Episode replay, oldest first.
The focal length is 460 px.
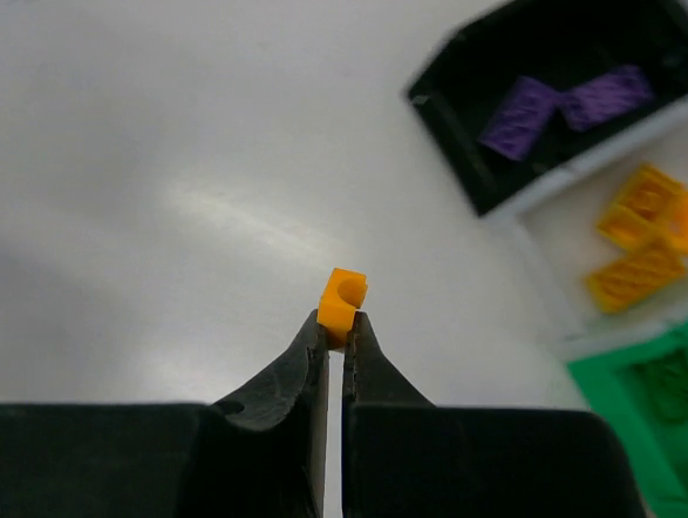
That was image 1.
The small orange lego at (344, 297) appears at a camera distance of 140 millimeters.
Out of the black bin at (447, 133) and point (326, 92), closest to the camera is the black bin at (447, 133).
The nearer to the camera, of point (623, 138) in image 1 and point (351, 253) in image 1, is point (623, 138) in image 1.
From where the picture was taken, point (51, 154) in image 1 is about 435 millimeters away.
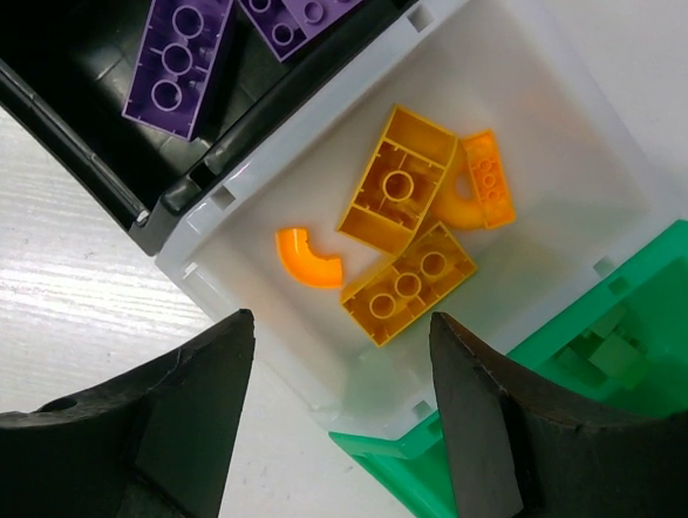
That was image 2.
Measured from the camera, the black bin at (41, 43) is 208 millimeters away.
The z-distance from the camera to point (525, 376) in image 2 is 90 millimeters.
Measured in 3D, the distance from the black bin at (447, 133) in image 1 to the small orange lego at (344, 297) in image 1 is 248 millimeters.
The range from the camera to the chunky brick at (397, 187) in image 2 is 199 millimeters.
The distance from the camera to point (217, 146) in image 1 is 414 millimeters.
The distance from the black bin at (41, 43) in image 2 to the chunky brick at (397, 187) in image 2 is 171 millimeters.
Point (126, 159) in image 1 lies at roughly 424 millimeters from the camera.
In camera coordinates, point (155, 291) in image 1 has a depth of 404 millimeters.
